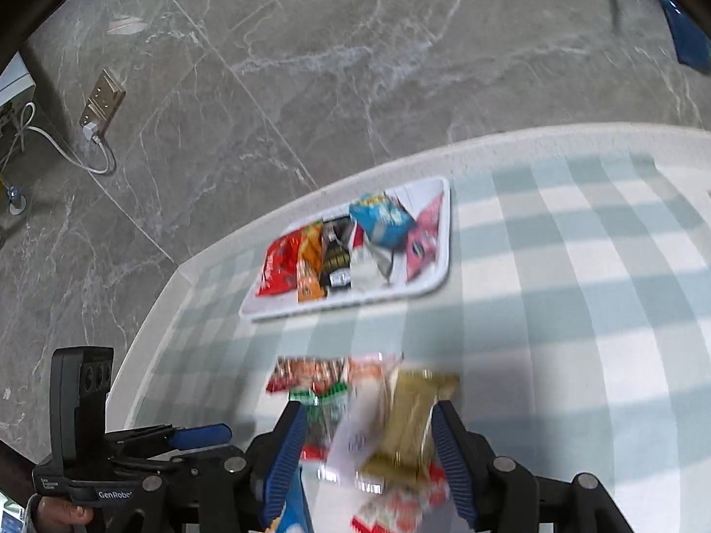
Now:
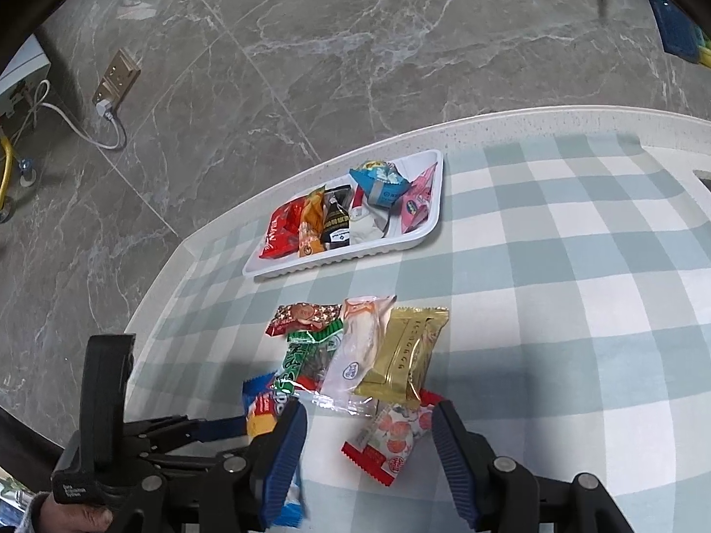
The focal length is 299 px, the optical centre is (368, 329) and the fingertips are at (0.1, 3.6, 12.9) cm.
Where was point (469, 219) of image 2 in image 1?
[479, 260]
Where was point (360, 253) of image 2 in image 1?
[363, 300]
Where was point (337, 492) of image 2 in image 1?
out of view
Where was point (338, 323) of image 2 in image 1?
[342, 385]
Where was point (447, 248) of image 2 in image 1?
[457, 297]
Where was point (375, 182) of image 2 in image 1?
[378, 223]
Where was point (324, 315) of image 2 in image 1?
[326, 373]
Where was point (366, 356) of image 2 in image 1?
[372, 427]
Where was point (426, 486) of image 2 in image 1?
out of view
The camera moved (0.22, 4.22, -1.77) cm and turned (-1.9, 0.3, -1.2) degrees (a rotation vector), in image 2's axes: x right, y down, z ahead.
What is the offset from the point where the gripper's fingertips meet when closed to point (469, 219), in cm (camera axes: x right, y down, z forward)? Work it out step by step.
Same point in image 1: (479, 260)
Lens distortion: too large to triangulate
Depth by eye ≈ 28.3 cm
Right of the camera ≈ 10.5 cm
Down from the camera ≈ -11.4 cm
Offset = (right, down, depth) - fingertips = (10.5, -11.4, 28.3) - (0.1, 3.6, 12.9) = (10.4, -15.0, 15.4) cm
Would closing now pinch that exact spot? no
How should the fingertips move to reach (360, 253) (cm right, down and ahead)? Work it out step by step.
Same point in image 1: (363, 300)
Lens distortion: small
Corrected for the turn = (363, 300) rotated by (1.9, -0.3, 1.2) degrees = (362, 290)
Shift in y = 290 - 253 = 37 px
Pixels from centre = 290 - 329 = -39 px
Depth = (focal length · move down - pixels from centre · move ahead) / shift = (299 · 4.22 - (-39) · (-1.77)) / 37 = (1261.78 - 69.03) / 37 = 1192.75 / 37 = 32.2 cm
Right of the camera ≈ -0.8 cm
Down from the camera ≈ -8.4 cm
Offset = (right, down, depth) - fingertips = (-0.8, -8.4, 32.2) - (0.1, 3.6, 12.9) = (-0.9, -12.0, 19.3) cm
Would closing now pinch that exact spot? no
